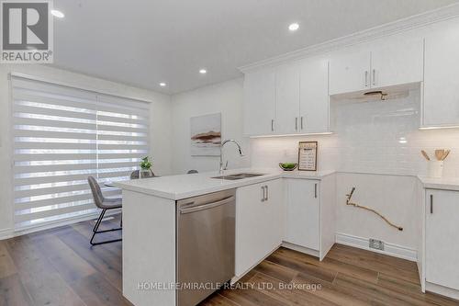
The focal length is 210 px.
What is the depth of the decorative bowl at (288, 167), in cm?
297.3
